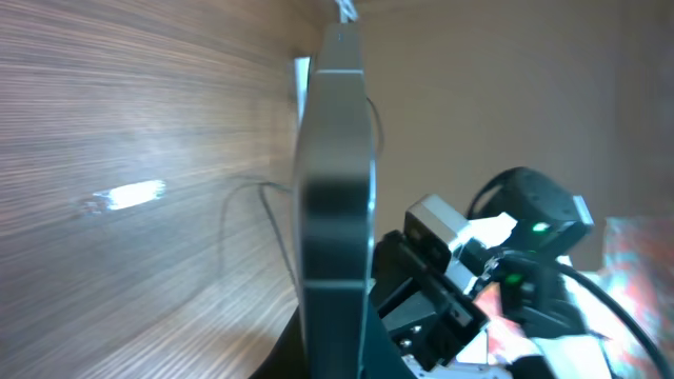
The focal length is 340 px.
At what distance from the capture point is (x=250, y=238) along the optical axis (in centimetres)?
48.2

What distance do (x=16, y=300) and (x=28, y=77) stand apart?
0.151 meters

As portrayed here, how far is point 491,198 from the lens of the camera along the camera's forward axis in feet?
0.947

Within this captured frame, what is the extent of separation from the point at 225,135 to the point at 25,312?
0.858 feet

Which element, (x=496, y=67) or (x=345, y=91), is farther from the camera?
(x=496, y=67)

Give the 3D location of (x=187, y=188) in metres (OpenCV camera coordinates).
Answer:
(-0.162, -0.002, 0.369)

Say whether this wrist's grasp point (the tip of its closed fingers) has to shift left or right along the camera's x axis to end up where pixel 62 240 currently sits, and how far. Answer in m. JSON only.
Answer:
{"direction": "left", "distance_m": 0.204}

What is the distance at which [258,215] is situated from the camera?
502 millimetres

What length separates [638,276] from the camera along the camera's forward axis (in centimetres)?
207.5

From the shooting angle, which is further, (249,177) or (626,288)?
(626,288)

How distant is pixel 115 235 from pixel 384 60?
2.813 ft

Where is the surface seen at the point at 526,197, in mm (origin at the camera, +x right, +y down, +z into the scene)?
(143, 5, 258)

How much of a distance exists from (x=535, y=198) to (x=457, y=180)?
74.1 cm

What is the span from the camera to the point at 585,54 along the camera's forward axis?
0.822 meters

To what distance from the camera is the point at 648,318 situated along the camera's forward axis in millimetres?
2104

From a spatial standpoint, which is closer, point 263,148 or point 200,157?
point 200,157

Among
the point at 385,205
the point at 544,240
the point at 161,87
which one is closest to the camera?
the point at 544,240

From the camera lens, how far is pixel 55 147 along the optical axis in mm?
247

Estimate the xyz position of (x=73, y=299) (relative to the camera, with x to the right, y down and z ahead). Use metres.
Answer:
(-0.203, 0.084, 0.259)

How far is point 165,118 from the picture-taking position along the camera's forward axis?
0.342m

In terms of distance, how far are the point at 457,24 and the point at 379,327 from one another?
98.9cm

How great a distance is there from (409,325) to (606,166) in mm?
893

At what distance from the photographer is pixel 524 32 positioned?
84.9 centimetres

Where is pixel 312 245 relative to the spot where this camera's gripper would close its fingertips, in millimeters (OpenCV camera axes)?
(-3, -26, -46)

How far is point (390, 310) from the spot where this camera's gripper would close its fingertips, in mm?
161

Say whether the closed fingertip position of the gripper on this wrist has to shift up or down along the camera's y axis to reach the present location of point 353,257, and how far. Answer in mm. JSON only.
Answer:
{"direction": "up", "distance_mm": 24}

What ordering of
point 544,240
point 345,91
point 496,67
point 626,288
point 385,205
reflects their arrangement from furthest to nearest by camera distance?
1. point 626,288
2. point 385,205
3. point 496,67
4. point 544,240
5. point 345,91
